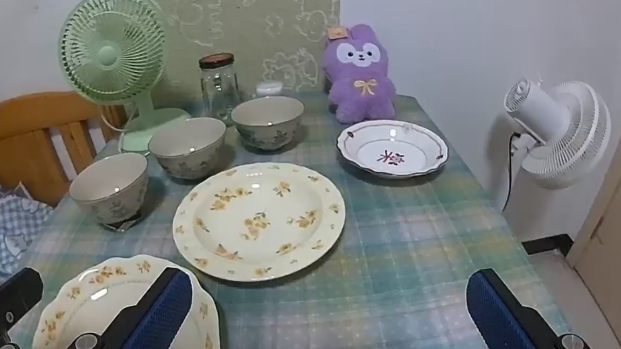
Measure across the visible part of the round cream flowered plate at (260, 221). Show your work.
Real span ≈ 20.3 cm
Edges: (173, 234), (345, 209)
Span in pixels = √((345 - 173)² + (234 - 209)²) = 174 px
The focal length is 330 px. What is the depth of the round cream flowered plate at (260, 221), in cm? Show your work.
Distance = focal length · real span / span in pixels = 330 · 20.3 / 174 = 38.5 cm
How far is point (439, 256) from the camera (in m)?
0.362
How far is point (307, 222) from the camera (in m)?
0.399
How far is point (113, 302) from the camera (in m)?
0.287
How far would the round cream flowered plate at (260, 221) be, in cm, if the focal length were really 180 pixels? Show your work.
Distance = focal length · real span / span in pixels = 180 · 20.3 / 174 = 21.0 cm
